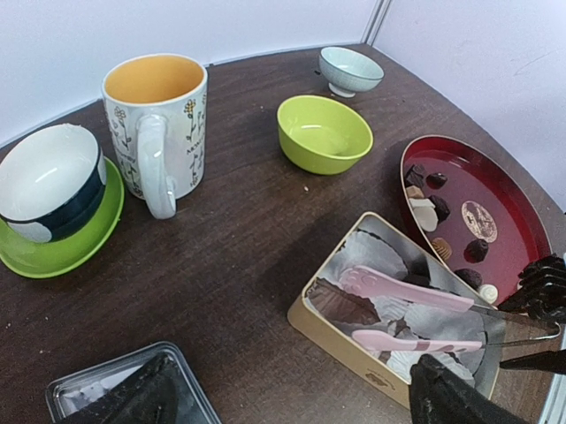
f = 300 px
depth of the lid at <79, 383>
0.167 m

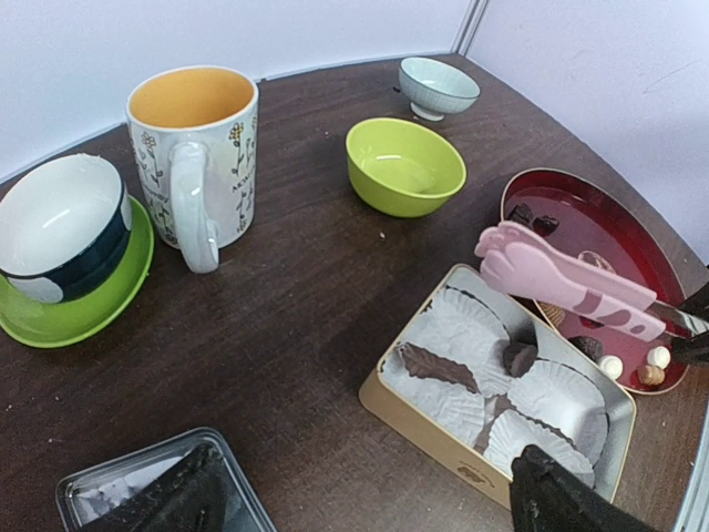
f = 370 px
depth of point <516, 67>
0.659 m

